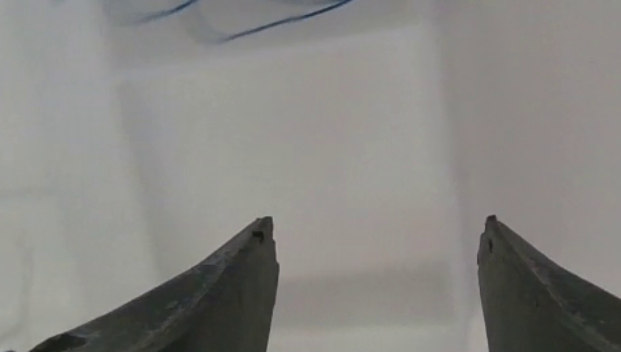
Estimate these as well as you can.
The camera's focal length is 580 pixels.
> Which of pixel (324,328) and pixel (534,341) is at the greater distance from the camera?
Pixel (324,328)
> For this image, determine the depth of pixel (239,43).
Approximately 28.2 centimetres
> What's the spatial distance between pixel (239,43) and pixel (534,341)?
Approximately 22.1 centimetres
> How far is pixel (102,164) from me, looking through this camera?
Approximately 32.2 centimetres
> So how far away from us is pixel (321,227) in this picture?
Approximately 29.1 centimetres
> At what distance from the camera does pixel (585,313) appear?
Approximately 8.3 centimetres
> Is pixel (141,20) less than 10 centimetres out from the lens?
No
